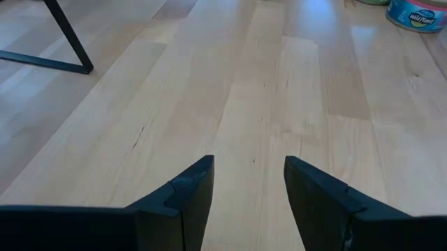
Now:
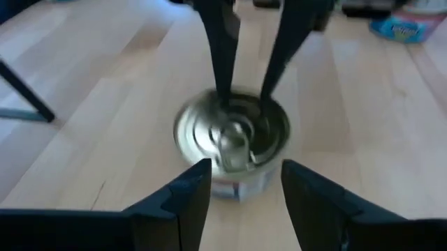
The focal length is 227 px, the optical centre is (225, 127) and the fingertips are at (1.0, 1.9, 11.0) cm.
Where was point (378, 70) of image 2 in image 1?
[394, 54]
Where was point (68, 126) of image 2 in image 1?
[105, 78]
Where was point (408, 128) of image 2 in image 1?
[420, 104]
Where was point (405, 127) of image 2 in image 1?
[417, 102]
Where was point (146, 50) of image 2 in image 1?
[174, 20]
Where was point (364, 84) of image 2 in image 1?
[380, 64]
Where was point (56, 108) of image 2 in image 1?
[93, 62]
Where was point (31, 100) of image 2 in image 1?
[74, 48]
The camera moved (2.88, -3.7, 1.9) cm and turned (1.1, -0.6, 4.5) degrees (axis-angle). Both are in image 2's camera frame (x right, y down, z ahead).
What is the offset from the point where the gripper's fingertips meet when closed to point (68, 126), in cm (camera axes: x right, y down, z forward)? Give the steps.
In image 1: (105, 78)
Lens distortion: small
Without the rotation = (105, 78) rotated by (-1.1, 0.6, -4.5) degrees = (105, 92)
Shift in x = 105 − 68 = 37 px
Pixels from centre = 105 − 225 = -120 px
Depth = (focal length × move right − pixels from centre × move ahead) ÷ shift = (227 × 2.88 − (-120) × 1.9) ÷ 37 = (653.76 − (-228)) ÷ 37 = 881.76 ÷ 37 = 23.8 cm
Right of the camera ≈ -16.7 cm
Down from the camera ≈ -0.1 cm
From the fingertips = (right, down, depth) − fingertips = (-16.7, -0.1, 23.8) − (1.0, 1.9, 11.0) = (-17.7, -2.0, 12.8) cm
Between the fingers? no
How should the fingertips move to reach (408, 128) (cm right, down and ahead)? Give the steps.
In image 1: (420, 104)
Lens distortion: small
Without the rotation = (420, 104) rotated by (-1.1, 0.6, -4.5) degrees = (421, 93)
Shift in y = 93 − 128 = -35 px
Pixels from centre = 93 − 127 = -34 px
Depth = (focal length × move down − pixels from centre × move ahead) ÷ shift = (227 × (-3.7) − (-34) × 1.9) ÷ (-35) = (-839.9 − (-64.6)) ÷ (-35) = -775.3 ÷ (-35) = 22.2 cm
Right of the camera ≈ 18.2 cm
Down from the camera ≈ 0.1 cm
From the fingertips = (right, down, depth) − fingertips = (18.2, 0.1, 22.2) − (1.0, 1.9, 11.0) = (17.2, -1.8, 11.2) cm
Between the fingers? no
